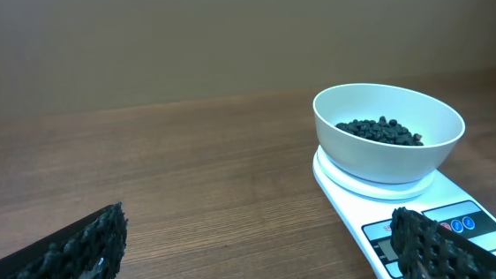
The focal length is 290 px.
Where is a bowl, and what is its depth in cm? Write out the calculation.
Position in the image: (381, 162)
Endpoints: (315, 122), (453, 145)
Span in pixels = √((453 - 315)² + (145 - 122)²) = 140 px
True span ≈ 13.7 cm
Depth = focal length × true span / span in pixels = 290 × 13.7 / 140 = 28.4 cm
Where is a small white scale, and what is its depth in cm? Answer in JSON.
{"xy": [365, 200], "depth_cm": 31.3}
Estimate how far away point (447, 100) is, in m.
0.609
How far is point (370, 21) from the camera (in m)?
0.634
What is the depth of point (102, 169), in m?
0.404
